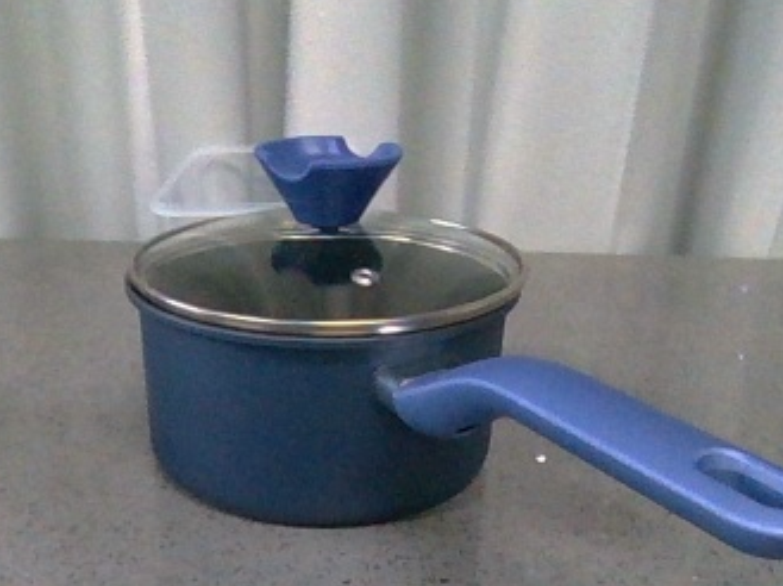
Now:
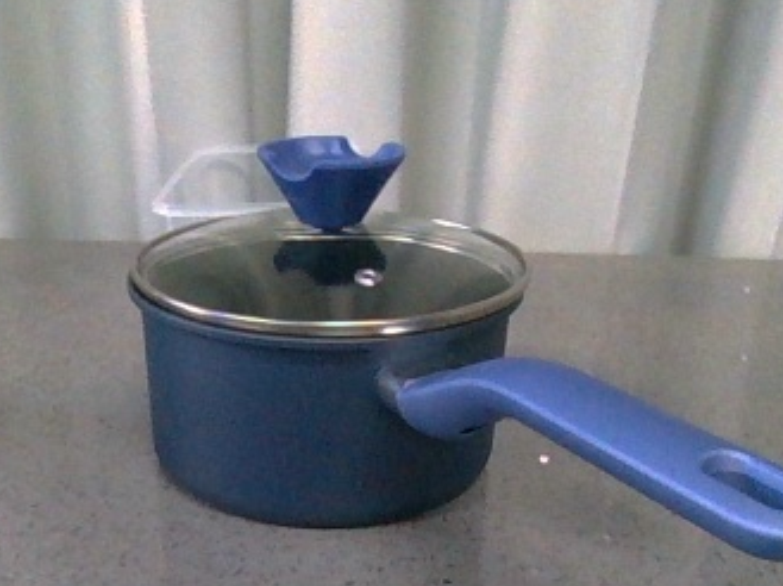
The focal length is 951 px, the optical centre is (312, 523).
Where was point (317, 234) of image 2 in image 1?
[314, 234]
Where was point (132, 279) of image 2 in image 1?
[129, 279]
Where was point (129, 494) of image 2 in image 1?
[127, 493]
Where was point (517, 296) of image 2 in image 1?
[514, 295]
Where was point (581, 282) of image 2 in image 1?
[579, 282]
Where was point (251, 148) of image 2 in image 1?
[248, 149]
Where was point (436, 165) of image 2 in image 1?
[434, 165]
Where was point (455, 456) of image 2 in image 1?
[452, 455]
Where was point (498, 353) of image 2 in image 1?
[494, 352]
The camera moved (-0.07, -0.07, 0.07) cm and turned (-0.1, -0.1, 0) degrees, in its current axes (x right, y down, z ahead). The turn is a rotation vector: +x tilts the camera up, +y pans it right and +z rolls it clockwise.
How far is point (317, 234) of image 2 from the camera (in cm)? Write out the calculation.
In image 1: (314, 234)
Lens distortion: small
With the camera's turn undone = (314, 234) rotated by (0.1, 0.1, 0) degrees = (316, 232)
Disparity in y = 232 - 234 = -2 px, too small to triangulate
Depth ≈ 42.4 cm
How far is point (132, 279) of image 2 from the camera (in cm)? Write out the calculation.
In image 1: (129, 279)
Lens distortion: small
With the camera's turn undone = (129, 279) rotated by (0.1, 0.1, 0) degrees = (131, 277)
Disparity in y = 277 - 279 = -2 px, too small to triangulate
Depth ≈ 39.1 cm
